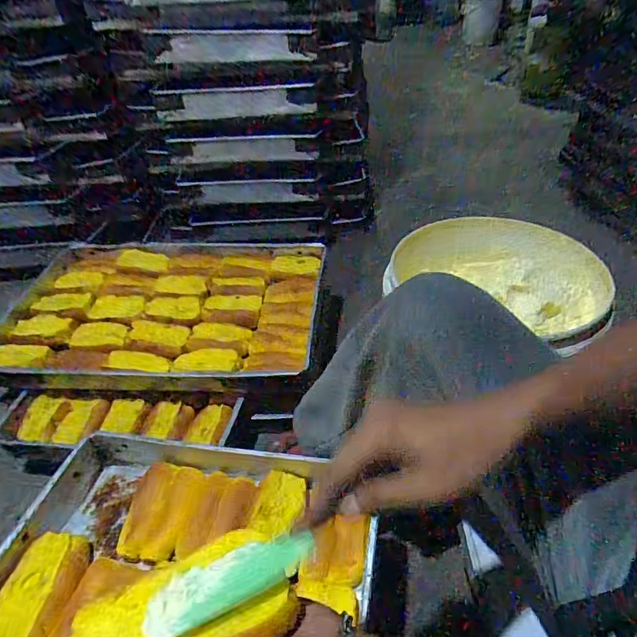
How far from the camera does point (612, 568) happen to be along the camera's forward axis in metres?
0.347

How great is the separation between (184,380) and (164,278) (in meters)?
0.348

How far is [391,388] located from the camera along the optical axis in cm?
48.9

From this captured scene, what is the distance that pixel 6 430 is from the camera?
83.5 centimetres

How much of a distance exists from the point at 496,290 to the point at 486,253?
17.5 cm

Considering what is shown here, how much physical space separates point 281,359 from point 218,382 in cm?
12.0

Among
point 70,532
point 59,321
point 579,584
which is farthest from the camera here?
point 59,321

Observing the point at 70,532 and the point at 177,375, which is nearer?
the point at 70,532

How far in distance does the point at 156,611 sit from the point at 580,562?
346 millimetres

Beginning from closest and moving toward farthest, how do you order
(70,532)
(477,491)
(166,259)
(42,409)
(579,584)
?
(579,584), (477,491), (70,532), (42,409), (166,259)

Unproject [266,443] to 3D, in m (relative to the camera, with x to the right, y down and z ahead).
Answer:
(-0.094, 0.233, 0.835)

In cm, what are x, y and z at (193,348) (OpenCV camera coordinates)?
(-23.6, 6.1, 89.0)

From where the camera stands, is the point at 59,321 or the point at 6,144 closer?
the point at 59,321

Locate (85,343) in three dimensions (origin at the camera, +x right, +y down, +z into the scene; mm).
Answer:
(-451, 53, 925)

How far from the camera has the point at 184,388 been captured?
0.837 metres

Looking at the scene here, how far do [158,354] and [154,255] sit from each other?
34.8 centimetres

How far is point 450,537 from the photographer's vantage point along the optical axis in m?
0.425

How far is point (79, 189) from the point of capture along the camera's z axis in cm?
131.3

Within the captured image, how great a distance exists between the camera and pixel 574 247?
68.9cm

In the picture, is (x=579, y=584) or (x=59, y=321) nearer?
(x=579, y=584)

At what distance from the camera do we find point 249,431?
0.838m

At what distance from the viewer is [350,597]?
45.0cm

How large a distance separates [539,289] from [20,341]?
94.7 cm
